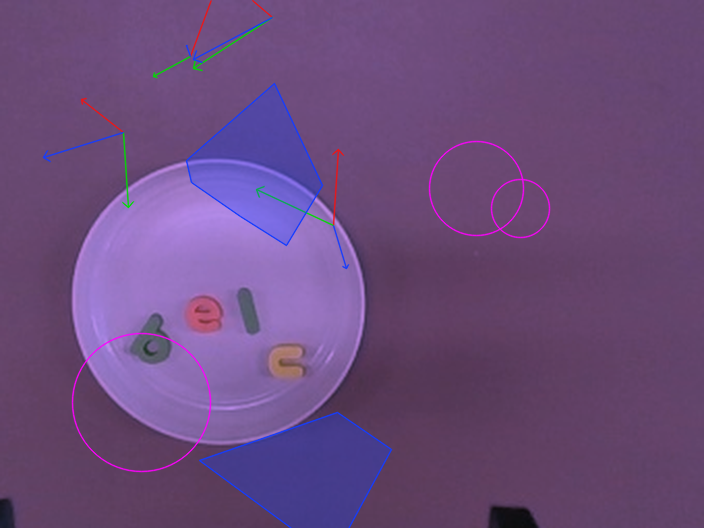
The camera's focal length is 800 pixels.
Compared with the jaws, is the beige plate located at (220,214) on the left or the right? Left.
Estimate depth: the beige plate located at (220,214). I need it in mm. 557 mm.
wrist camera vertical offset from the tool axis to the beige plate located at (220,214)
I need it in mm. Up: 25 mm.
